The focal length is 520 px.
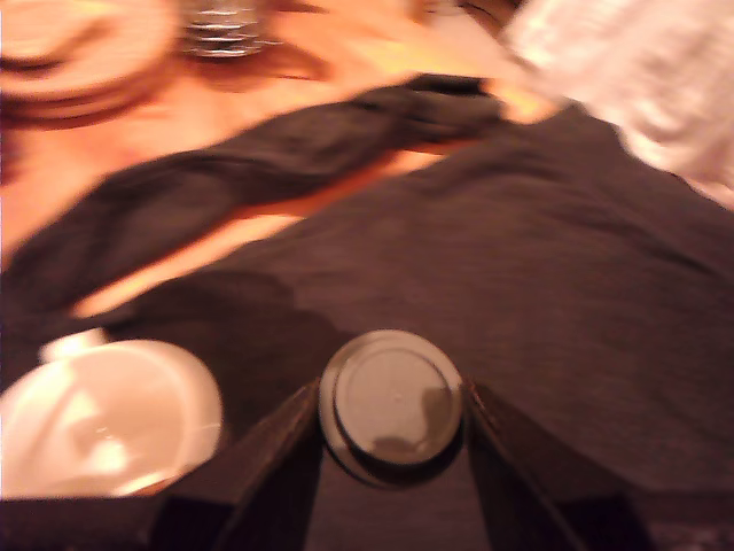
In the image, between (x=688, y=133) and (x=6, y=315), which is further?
(x=688, y=133)

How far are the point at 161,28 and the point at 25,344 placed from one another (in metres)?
0.320

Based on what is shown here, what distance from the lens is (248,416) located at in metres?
0.281

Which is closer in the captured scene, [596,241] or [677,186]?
[596,241]

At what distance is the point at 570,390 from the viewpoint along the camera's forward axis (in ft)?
0.957

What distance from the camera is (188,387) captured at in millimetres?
211

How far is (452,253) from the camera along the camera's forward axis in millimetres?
351

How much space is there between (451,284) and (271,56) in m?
0.311

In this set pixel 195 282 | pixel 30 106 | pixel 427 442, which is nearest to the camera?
pixel 427 442

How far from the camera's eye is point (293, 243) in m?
0.353

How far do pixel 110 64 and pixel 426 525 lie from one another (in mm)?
423

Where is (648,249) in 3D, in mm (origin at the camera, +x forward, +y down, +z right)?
(355, -21, 190)

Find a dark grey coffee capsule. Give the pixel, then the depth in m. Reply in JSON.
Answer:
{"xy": [391, 405], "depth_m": 0.108}

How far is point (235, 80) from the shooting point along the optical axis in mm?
475

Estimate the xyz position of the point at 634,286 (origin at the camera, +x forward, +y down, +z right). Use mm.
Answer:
(338, 4, 172)

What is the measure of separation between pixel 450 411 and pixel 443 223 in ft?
0.887

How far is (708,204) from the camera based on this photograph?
38.2cm

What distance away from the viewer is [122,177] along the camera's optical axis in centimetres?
34.8
